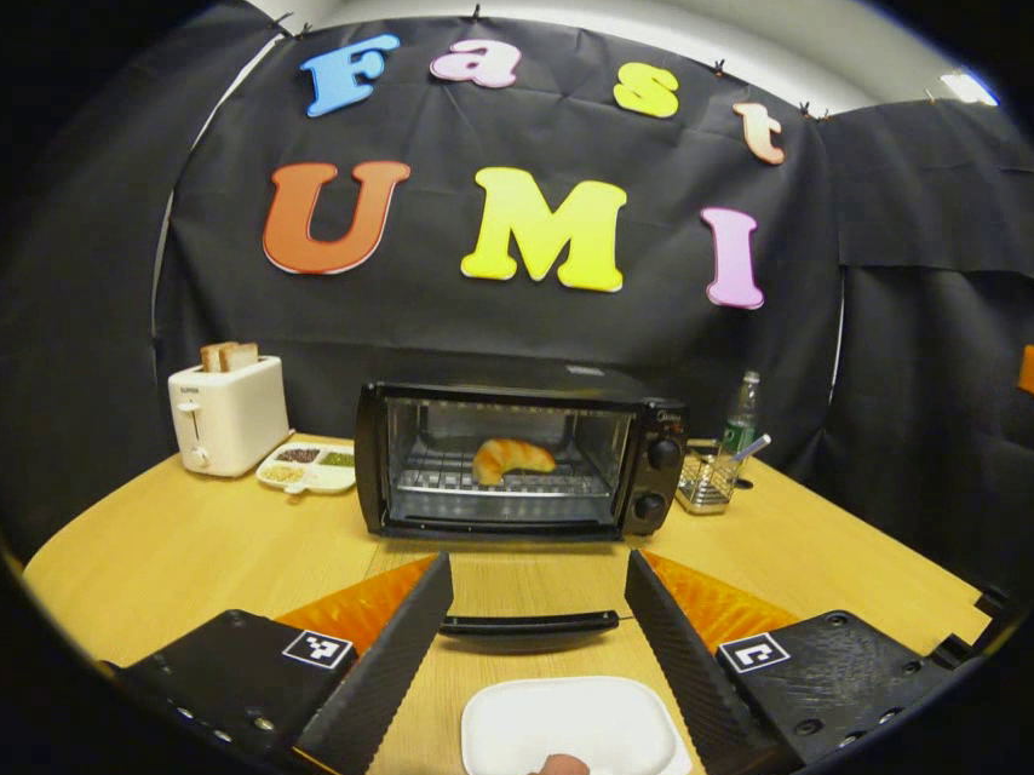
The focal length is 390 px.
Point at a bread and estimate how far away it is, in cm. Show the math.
Pixel: (512, 458)
Edge pixels: (472, 466), (547, 450)
Size in pixels = sqrt((547 - 472)^2 + (466 - 450)^2) = 77 px
True size ≈ 8.5 cm
Distance from the camera = focal length * true size / size in pixels = 390 * 8.5 / 77 = 43.1 cm
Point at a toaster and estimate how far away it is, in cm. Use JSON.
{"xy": [225, 414], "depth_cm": 35.8}
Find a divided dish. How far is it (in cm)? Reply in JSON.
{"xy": [309, 469], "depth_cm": 43.9}
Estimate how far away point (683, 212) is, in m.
0.750
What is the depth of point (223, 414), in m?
0.354
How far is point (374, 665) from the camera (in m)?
0.063
